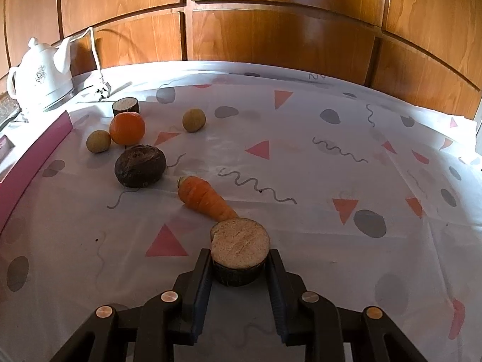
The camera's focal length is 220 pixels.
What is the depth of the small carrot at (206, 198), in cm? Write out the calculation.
Actual span ≈ 1.9 cm
Opposite edges: (195, 210), (215, 191)
Span in the image = √((215 − 195)² + (210 − 191)²) = 28 px
Depth = focal length × actual span / span in the image = 220 × 1.9 / 28 = 14.9 cm
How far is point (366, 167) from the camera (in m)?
0.20
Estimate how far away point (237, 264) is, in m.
0.10
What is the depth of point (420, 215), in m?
0.15
